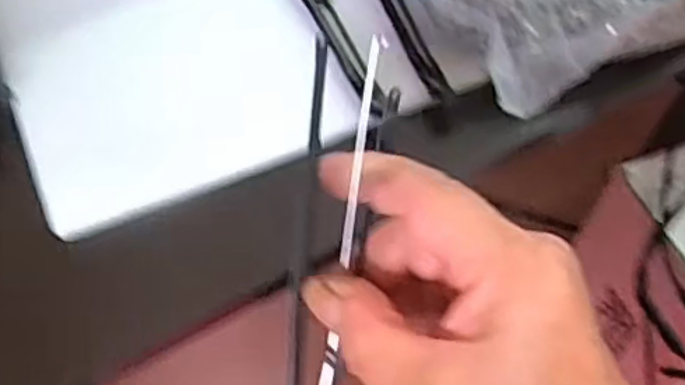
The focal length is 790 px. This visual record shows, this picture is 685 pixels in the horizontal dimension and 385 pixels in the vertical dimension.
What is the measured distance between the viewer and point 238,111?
0.384 m

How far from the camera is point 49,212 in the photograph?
0.326 meters

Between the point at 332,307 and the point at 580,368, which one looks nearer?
the point at 580,368

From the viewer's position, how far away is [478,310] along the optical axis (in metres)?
0.225

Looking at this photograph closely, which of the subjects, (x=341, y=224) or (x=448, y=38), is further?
(x=448, y=38)

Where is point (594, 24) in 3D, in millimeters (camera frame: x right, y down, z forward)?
(101, -68, 325)

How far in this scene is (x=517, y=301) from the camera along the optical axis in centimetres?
21.9

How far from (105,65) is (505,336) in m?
0.253

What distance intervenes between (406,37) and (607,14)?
0.096m

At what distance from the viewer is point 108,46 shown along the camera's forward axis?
1.279ft

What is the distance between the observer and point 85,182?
13.42 inches

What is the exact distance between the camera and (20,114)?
35.1 centimetres

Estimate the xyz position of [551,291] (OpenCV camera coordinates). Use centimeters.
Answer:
(5.6, 2.7, 22.0)

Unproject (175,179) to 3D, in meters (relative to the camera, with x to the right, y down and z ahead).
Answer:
(-0.076, -0.006, 0.354)

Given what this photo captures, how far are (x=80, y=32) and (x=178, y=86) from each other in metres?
0.058

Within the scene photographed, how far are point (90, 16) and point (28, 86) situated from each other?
0.055 metres

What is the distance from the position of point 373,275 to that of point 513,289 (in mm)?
59

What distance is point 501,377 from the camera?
22.0cm

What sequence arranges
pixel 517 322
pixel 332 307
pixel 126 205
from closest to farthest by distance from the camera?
pixel 517 322 → pixel 332 307 → pixel 126 205

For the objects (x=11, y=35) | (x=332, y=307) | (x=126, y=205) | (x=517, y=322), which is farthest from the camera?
(x=11, y=35)

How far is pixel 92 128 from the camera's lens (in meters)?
0.362

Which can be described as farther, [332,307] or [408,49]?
[408,49]

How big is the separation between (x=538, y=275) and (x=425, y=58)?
17.7 centimetres
